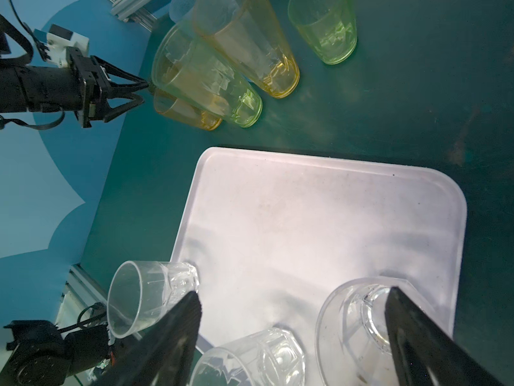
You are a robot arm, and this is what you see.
Camera view: the tray seen at (293, 224) left or right of the gripper? Use a full sentence.
To reach the tray seen at (293, 224), the hand has to go right.
gripper pushed 10 cm where it points... still short of the tray seen at (293, 224)?
yes
